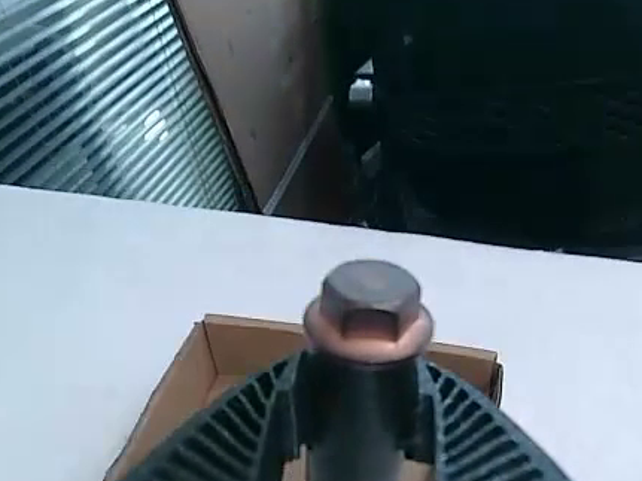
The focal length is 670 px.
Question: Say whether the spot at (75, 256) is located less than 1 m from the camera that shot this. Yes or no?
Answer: Yes.

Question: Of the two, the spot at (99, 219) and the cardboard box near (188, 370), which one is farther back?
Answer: The spot at (99, 219) is farther.

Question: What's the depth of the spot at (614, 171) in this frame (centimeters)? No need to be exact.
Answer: 68 cm from the camera.

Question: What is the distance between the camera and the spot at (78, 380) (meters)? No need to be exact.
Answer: Estimated at 0.40 m.

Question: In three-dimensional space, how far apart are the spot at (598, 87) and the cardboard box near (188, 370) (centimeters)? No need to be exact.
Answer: Around 49 cm, point to point.

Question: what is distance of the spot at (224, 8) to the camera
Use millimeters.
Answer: The depth is 1320 mm.

